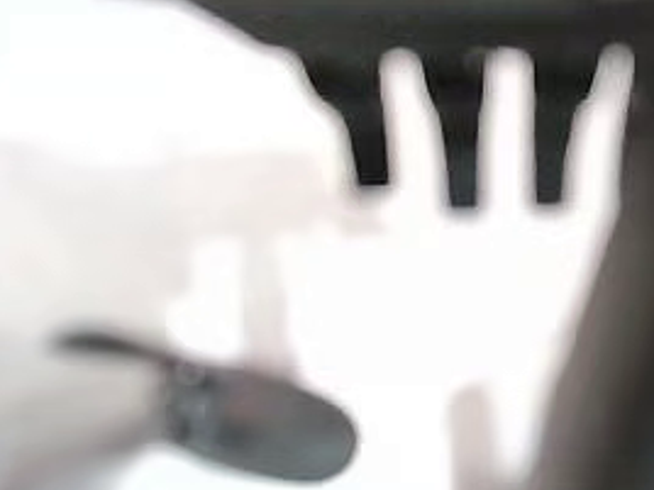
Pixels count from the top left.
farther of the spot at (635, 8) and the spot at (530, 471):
The spot at (530, 471).
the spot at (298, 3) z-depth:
2.5 inches.
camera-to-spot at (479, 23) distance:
2.4 inches.
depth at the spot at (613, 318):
2.4 inches.
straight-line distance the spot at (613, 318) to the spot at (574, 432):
0.5 inches.
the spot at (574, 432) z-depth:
2.6 inches.
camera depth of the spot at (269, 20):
2.7 inches.
